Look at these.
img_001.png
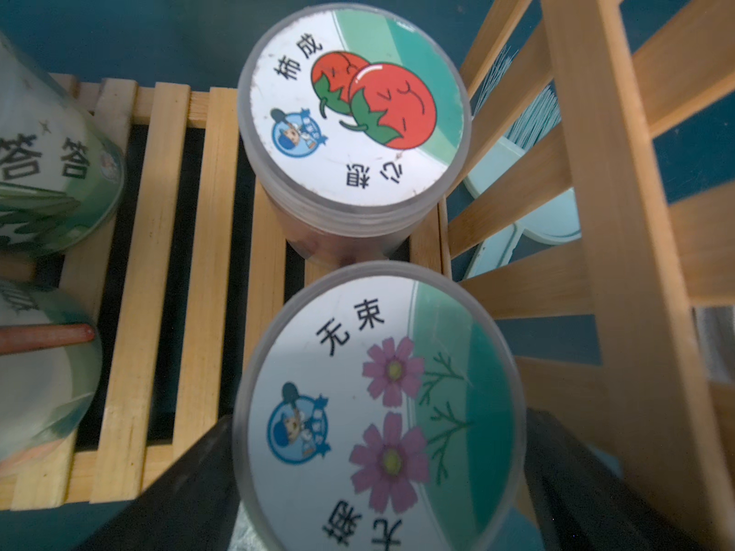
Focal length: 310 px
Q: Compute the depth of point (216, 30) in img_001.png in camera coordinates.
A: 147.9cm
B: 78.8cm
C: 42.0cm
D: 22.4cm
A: D
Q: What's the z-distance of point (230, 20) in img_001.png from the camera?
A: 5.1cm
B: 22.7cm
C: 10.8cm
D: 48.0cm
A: B
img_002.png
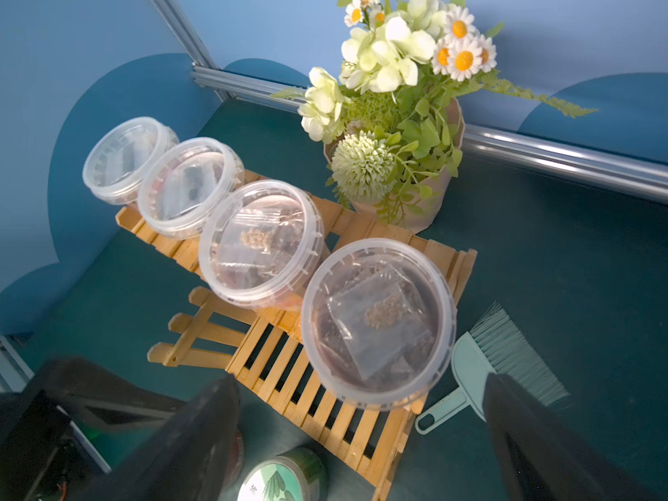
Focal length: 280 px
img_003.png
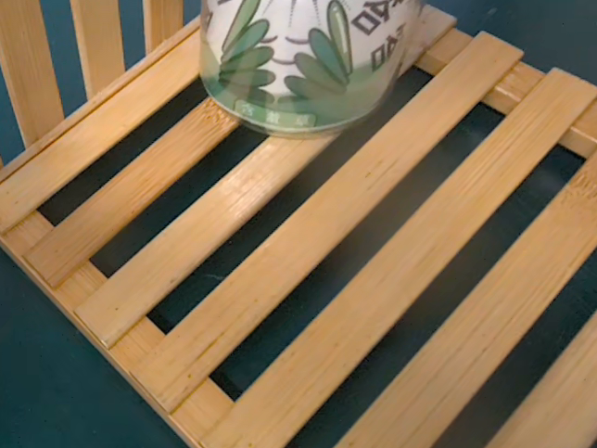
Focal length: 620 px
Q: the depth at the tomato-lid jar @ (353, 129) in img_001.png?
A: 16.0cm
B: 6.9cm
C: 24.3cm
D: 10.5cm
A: D
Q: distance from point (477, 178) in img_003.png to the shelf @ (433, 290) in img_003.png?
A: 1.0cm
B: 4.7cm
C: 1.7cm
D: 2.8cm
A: B
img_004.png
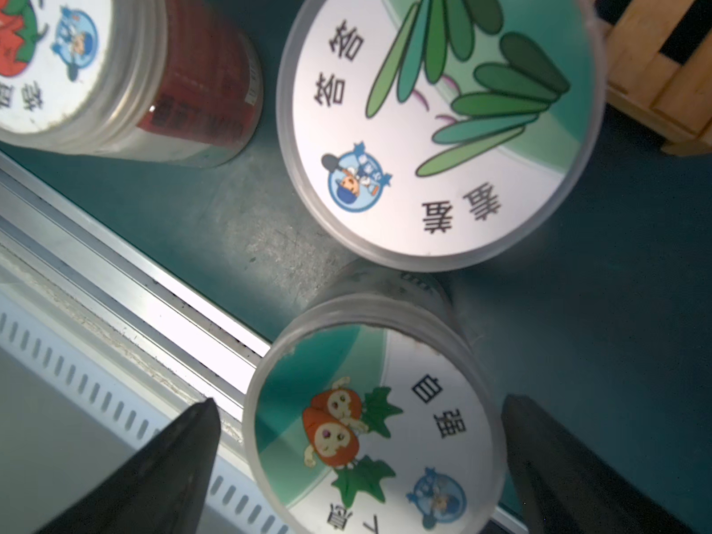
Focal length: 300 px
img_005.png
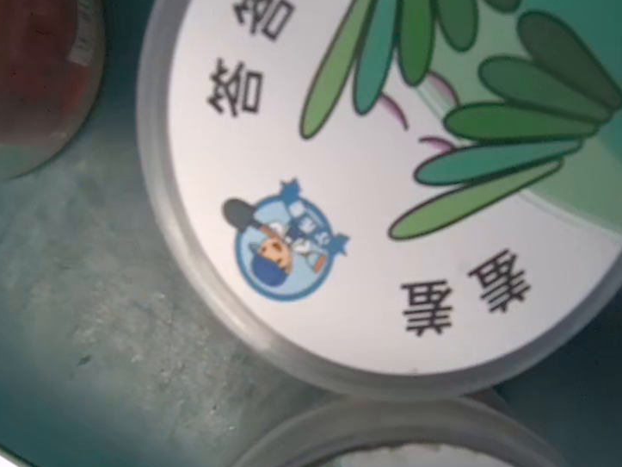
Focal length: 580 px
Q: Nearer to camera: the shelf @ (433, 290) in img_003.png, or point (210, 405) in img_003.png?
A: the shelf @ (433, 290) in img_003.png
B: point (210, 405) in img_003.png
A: B
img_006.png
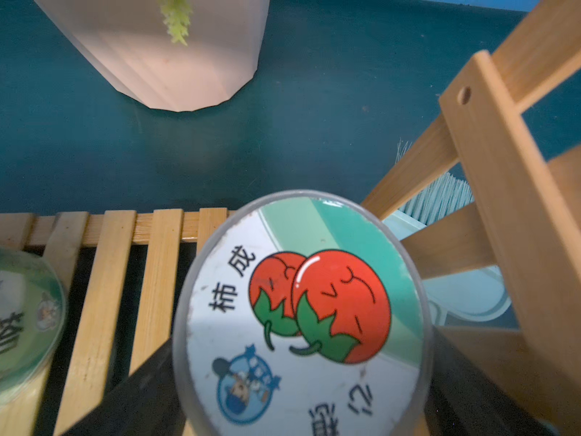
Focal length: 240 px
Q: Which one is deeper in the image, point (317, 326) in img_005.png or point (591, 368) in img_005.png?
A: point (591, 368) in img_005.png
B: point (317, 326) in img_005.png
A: A
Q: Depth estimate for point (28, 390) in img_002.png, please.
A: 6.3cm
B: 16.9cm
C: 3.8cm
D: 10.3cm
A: B
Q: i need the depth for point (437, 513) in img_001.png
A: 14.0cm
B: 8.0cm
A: B
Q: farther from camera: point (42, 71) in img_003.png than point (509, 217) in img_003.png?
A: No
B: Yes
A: A
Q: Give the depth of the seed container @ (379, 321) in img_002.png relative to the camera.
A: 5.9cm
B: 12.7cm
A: B
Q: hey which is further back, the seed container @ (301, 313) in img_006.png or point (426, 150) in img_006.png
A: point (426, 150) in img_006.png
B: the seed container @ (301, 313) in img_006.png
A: A
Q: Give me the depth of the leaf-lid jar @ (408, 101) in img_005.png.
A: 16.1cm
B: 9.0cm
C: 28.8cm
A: B
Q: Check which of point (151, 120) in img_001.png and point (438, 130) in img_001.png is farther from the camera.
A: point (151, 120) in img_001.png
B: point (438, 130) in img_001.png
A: A
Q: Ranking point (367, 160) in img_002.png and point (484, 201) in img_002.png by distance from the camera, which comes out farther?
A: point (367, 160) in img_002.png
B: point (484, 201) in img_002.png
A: B
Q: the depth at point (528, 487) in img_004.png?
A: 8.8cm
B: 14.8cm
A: A
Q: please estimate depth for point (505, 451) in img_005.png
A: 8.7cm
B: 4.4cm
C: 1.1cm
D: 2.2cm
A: A
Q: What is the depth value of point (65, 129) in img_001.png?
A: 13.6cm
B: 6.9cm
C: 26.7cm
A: A
